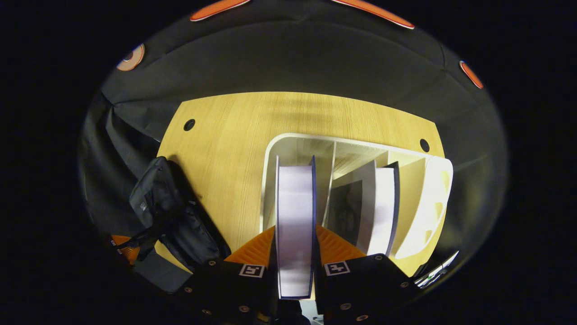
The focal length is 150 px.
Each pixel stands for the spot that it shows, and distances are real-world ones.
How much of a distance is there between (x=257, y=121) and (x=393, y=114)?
466 mm

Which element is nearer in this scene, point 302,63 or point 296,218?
point 296,218

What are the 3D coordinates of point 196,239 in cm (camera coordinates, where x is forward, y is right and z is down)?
(28.3, -25.1, 22.3)

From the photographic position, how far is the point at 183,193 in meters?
0.294

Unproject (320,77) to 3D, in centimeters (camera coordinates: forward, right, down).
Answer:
(30.2, 8.0, -26.0)

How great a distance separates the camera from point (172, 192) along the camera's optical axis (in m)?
0.270

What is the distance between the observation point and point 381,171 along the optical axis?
123 mm

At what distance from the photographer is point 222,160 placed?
36.8cm

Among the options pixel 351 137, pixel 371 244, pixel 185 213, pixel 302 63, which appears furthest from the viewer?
pixel 351 137

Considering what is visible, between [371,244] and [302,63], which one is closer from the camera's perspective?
[371,244]

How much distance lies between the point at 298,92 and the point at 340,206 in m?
0.397

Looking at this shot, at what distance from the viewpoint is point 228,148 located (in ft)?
1.230

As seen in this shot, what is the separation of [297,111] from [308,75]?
0.128m

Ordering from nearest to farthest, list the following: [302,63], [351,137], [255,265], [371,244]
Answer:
[255,265] → [371,244] → [302,63] → [351,137]

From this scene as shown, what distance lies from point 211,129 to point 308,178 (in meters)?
0.397

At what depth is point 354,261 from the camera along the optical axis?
65mm

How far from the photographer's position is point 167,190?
267 mm

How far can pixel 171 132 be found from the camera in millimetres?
409

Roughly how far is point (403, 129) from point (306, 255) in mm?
521

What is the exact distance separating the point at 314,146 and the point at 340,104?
30.5 centimetres

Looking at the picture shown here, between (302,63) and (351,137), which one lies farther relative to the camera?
(351,137)

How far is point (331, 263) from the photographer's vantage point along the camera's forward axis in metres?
0.068

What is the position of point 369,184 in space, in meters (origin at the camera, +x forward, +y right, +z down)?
(0.132, 0.083, 0.021)
